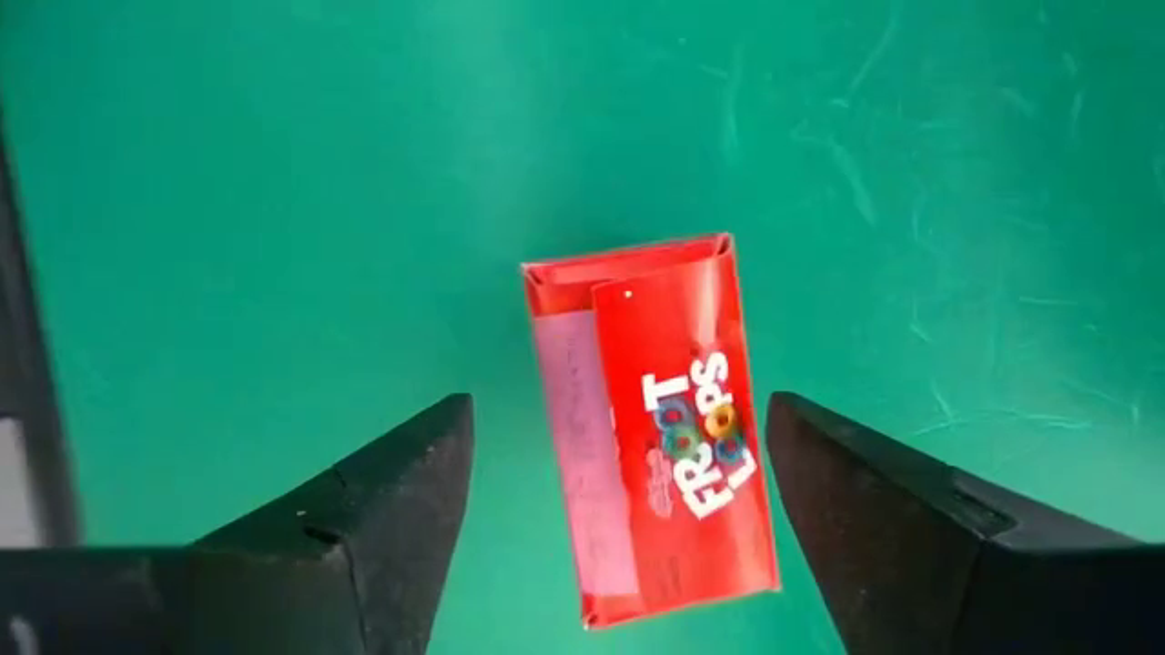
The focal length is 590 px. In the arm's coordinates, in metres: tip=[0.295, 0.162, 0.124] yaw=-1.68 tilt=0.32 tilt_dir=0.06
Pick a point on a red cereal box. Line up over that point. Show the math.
Red cereal box: at (638, 315)
Spot straight below the gripper: (637, 421)
Gap right in the picture ≈ 0.000 m
Gap up in the picture ≈ 0.020 m
Picture right, in the arm's axes = (cos(yaw), sin(yaw)) = (cos(-1.68), sin(-1.68)) = (-0.109, -0.994)
Picture up, in the arm's axes = (-sin(yaw), cos(yaw)) = (0.994, -0.109)
Move = gap right × picture right + gap up × picture up = 0.000 × (-0.109, -0.994) + 0.020 × (0.994, -0.109) = (0.020, -0.002) m
Goal = tip + move = (0.295, 0.162) + (0.020, -0.002) = (0.315, 0.160) m
Length of the move = √(0.020² + (-0.002)²) = 0.02010 m
Lined up already (within 0.02 m)? 0.02010 ≥ 0.02, so no
